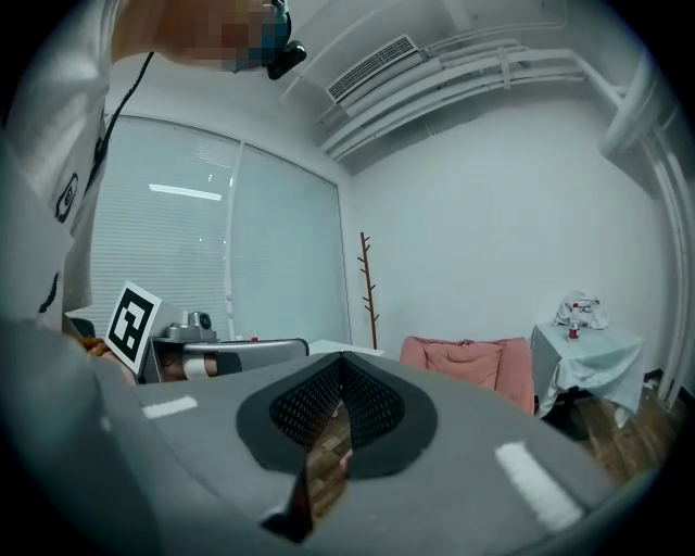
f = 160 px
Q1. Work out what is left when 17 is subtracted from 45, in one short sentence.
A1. Subtracting 17 from 45 leaves 28.

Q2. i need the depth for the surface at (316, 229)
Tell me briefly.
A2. Approximately 4.9 ft.

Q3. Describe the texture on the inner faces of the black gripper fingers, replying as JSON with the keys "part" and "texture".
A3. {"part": "inner faces of the black gripper fingers", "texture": "mesh-like grid of small holes"}

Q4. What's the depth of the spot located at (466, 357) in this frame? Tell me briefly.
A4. Its depth is about 2.1 ft.

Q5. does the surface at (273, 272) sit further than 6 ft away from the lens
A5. no

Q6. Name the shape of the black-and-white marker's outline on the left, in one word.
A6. Square

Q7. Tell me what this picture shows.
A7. A fisheye view over a grey gripper with black fingers shows a white-walled room with a person at the left, a wooden coat stand, a pink cloth-like seat or cover, and a cloth-covered table with a bottle on it.

